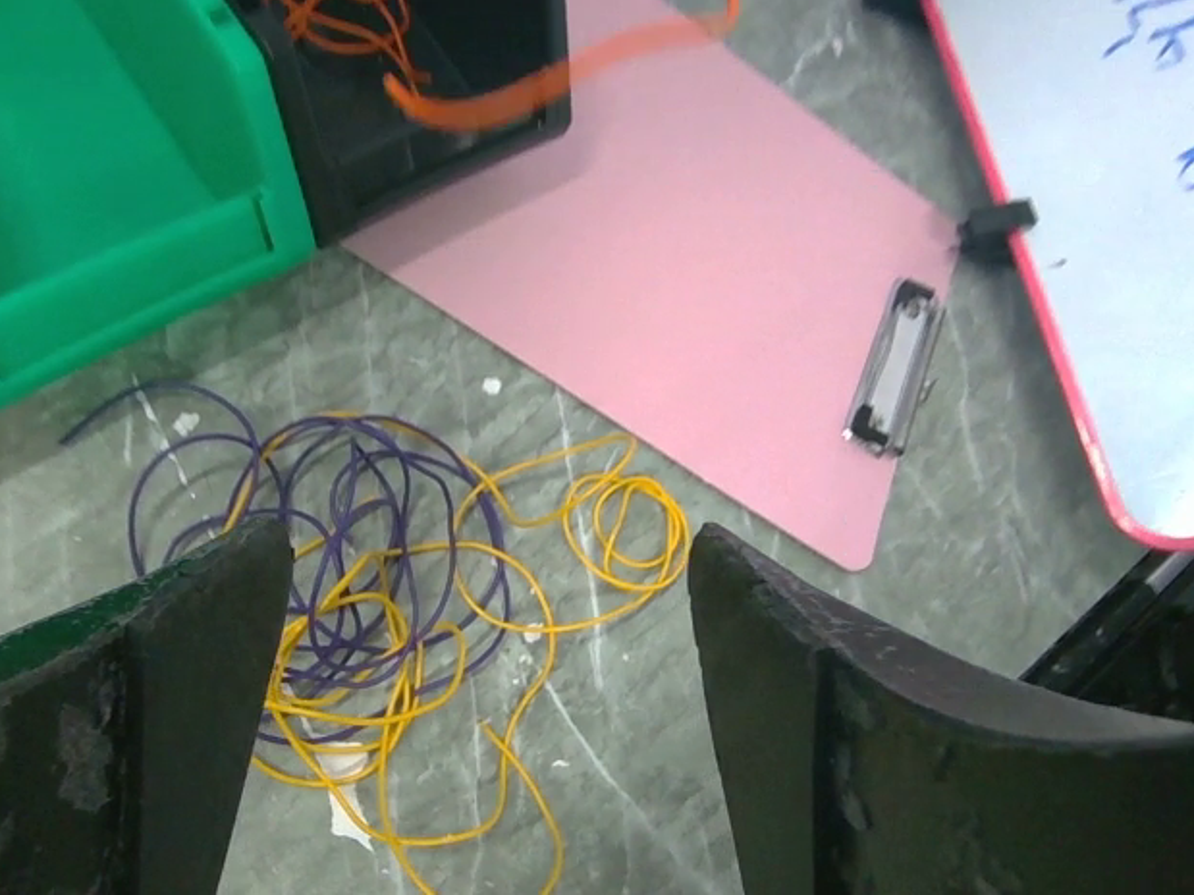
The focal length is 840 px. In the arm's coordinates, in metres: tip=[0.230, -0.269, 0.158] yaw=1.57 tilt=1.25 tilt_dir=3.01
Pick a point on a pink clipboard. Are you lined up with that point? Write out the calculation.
Pink clipboard: pixel (674, 257)
Spot straight below the gripper: (344, 624)
Error right in the image: about 0.132 m
Error up in the image: about 0.168 m
Image right, in the arm's axes = (cos(yaw), sin(yaw)) = (cos(1.57), sin(1.57)) = (0.001, 1.000)
Image up, in the arm's axes = (-sin(yaw), cos(yaw)) = (-1.000, 0.001)
Move = error right * image right + error up * image up = 0.132 * (0.001, 1.000) + 0.168 * (-1.000, 0.001) = (-0.168, 0.132) m
Goal = tip + move = (0.230, -0.269) + (-0.168, 0.132) = (0.062, -0.137) m
Length of the move = sqrt((-0.168)^2 + 0.132^2) = 0.214 m
Lined up (within 0.02 m)? 0.214 >= 0.02, so no
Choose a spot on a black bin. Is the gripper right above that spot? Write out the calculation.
Black bin: pixel (485, 37)
Spot straight below the gripper: (344, 624)
Error right in the image: about 0.031 m
Error up in the image: about 0.227 m
Image right, in the arm's axes = (cos(yaw), sin(yaw)) = (cos(1.57), sin(1.57)) = (0.001, 1.000)
Image up, in the arm's axes = (-sin(yaw), cos(yaw)) = (-1.000, 0.001)
Move = error right * image right + error up * image up = 0.031 * (0.001, 1.000) + 0.227 * (-1.000, 0.001) = (-0.227, 0.031) m
Goal = tip + move = (0.230, -0.269) + (-0.227, 0.031) = (0.003, -0.238) m
Length of the move = sqrt((-0.227)^2 + 0.031^2) = 0.229 m
Lined up (within 0.02 m)? 0.229 >= 0.02, so no
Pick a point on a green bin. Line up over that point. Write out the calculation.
Green bin: pixel (8, 124)
Spot straight below the gripper: (344, 624)
Error right in the image: about -0.131 m
Error up in the image: about 0.163 m
Image right, in the arm's axes = (cos(yaw), sin(yaw)) = (cos(1.57), sin(1.57)) = (0.001, 1.000)
Image up, in the arm's axes = (-sin(yaw), cos(yaw)) = (-1.000, 0.001)
Move = error right * image right + error up * image up = -0.131 * (0.001, 1.000) + 0.163 * (-1.000, 0.001) = (-0.163, -0.131) m
Goal = tip + move = (0.230, -0.269) + (-0.163, -0.131) = (0.067, -0.400) m
Length of the move = sqrt((-0.163)^2 + (-0.131)^2) = 0.209 m
Lined up before the move (within 0.02 m)? 0.209 >= 0.02, so no
